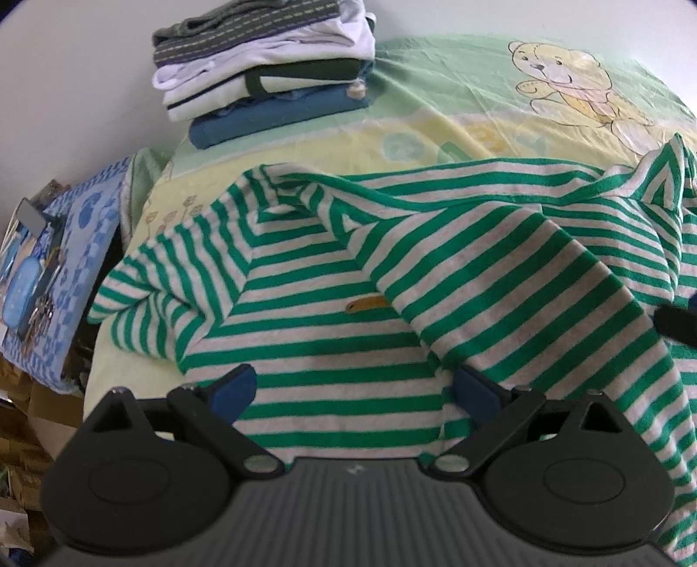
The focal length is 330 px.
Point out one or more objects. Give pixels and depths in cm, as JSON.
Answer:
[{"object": "teddy-bear sheet", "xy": [471, 96], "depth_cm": 29.3}, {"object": "small yellow tag", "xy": [366, 303], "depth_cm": 20.8}, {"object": "green-and-white striped shirt", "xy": [331, 349], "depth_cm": 20.1}]

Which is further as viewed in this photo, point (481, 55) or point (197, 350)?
point (481, 55)

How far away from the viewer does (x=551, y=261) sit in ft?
0.522

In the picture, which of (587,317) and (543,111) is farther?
(543,111)

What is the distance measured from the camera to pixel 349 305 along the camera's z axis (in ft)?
0.690

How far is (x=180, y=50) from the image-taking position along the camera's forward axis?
0.241 meters

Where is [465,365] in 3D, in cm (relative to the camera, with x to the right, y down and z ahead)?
(4.6, 3.2, 13.4)

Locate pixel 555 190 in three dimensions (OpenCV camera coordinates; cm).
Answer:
(13.5, -7.0, 18.7)

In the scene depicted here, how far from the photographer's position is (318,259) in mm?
233

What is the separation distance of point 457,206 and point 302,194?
0.112 m

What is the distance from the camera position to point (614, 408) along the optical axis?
0.071 meters

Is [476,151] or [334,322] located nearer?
[334,322]

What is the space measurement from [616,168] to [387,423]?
0.245 meters

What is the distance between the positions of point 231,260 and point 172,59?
25.6 cm

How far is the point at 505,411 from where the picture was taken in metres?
0.080

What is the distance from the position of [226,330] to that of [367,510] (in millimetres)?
197

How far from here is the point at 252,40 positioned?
0.247 metres

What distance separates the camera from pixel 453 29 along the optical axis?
0.355m
